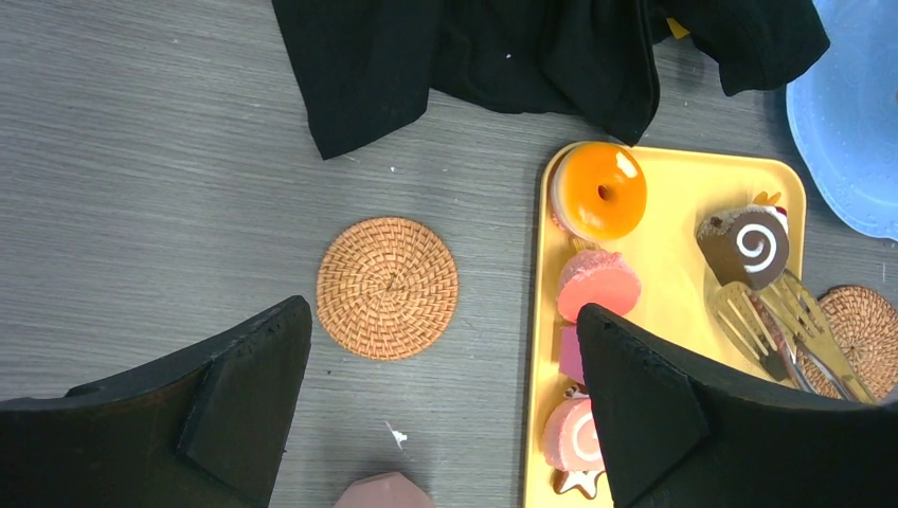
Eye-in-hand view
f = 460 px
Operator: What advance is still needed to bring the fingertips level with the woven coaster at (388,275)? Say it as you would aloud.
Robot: One hundred nine millimetres.
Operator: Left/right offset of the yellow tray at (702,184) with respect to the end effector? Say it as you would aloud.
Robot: Right two hundred one millimetres.
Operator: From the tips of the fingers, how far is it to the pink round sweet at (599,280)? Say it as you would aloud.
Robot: One hundred eighty millimetres.
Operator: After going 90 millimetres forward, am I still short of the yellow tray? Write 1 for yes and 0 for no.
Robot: 1
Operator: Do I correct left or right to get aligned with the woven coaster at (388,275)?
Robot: Left.
